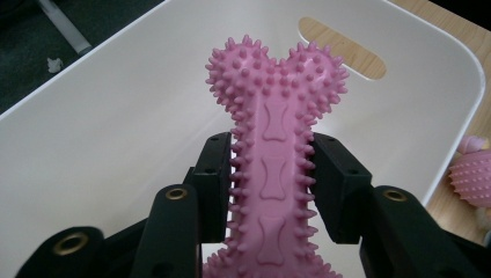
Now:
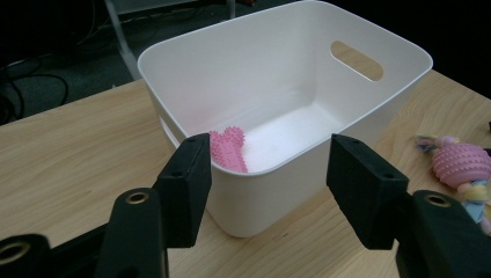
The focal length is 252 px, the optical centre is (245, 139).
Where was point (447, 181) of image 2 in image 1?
[469, 199]
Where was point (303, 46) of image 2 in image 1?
[257, 27]
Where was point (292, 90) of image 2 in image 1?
hidden
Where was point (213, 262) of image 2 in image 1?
out of view
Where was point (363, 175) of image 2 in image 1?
on the gripper
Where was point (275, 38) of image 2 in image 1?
[207, 30]
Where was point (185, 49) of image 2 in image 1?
[36, 120]
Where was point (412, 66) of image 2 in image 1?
[441, 72]
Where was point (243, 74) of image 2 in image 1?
[172, 97]
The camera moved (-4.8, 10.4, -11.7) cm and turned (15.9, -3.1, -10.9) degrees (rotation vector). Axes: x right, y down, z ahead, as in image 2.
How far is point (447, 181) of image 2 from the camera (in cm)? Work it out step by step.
Match in image 1: (469, 199)
Lens distortion: small
Corrected for the turn = (469, 199) rotated by (-15.9, 3.1, 10.9) degrees = (505, 341)
Shift in y = 341 − 181 = 160 px
Pixels from centre = 341 − 139 = 202 px
Depth = (focal length × move down − pixels from centre × move ahead) / shift = (252 × 10.4 − 202 × (-11.7)) / 160 = (2620.8 − (-2363.4)) / 160 = 4984.2 / 160 = 31.2 cm
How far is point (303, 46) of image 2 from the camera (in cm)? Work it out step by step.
Match in image 1: (257, 27)
Lens distortion: small
Corrected for the turn = (257, 27) rotated by (-15.9, 3.1, 10.9) degrees = (282, 108)
Shift in y = 108 − 46 = 62 px
Pixels from centre = 108 − 139 = -31 px
Depth = (focal length × move down − pixels from centre × move ahead) / shift = (252 × 10.4 − (-31) × (-11.7)) / 62 = (2620.8 − 362.7) / 62 = 2258.1 / 62 = 36.4 cm
